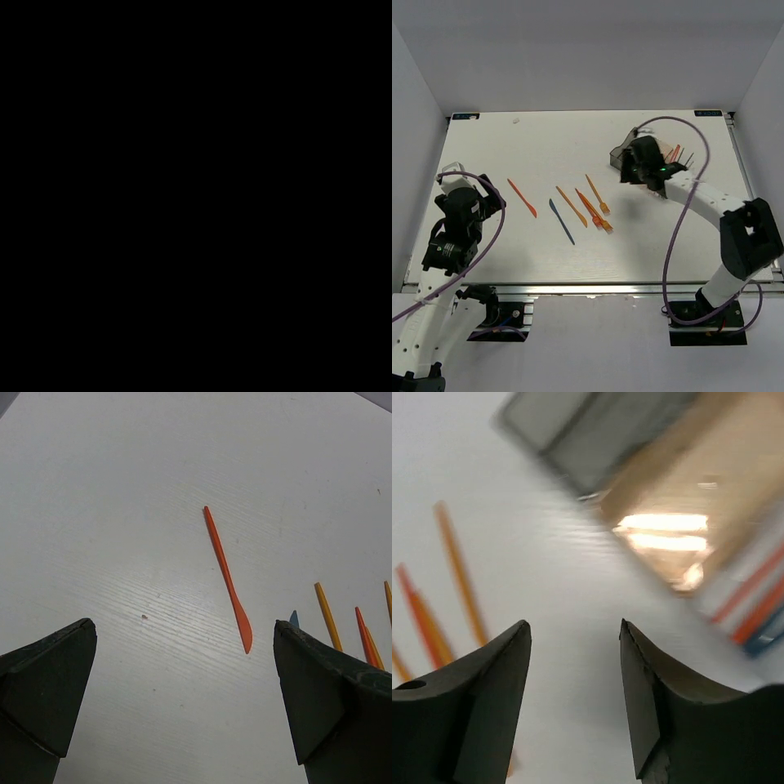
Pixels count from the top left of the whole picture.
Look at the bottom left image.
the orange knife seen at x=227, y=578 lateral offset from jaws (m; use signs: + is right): 0.044
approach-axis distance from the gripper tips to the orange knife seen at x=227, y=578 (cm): 17.8
